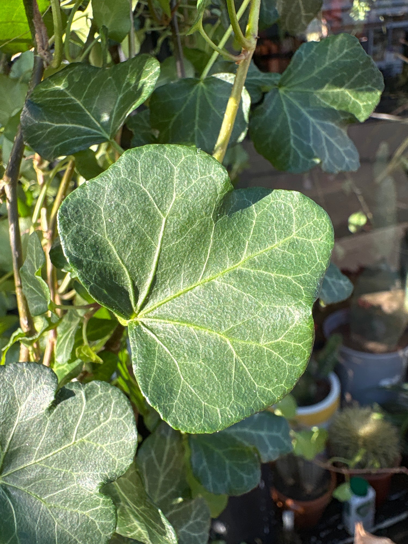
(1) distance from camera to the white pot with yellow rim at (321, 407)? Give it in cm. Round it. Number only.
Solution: 123
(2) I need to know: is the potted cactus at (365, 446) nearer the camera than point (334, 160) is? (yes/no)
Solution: No.
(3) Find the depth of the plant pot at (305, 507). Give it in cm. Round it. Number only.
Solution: 115
